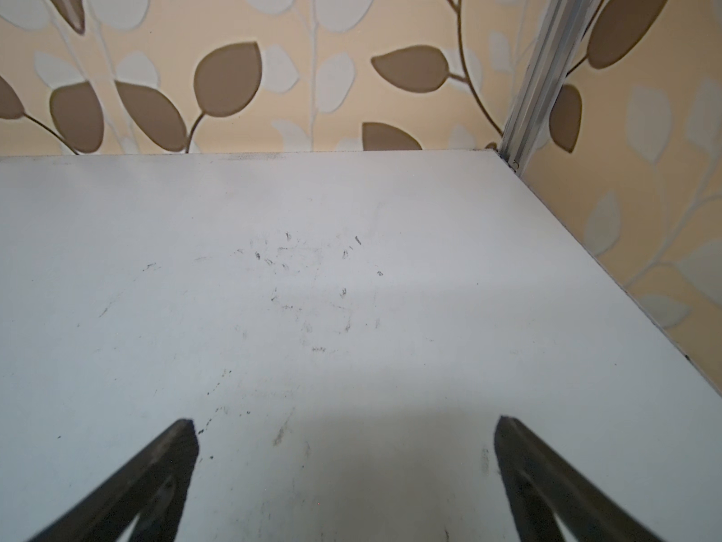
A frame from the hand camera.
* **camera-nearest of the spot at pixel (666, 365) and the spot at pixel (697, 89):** the spot at pixel (666, 365)
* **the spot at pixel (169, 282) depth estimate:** 0.26 metres
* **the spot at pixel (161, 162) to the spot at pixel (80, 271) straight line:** 0.21 metres
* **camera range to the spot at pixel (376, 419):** 0.19 metres
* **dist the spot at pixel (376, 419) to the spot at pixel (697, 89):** 0.38 metres
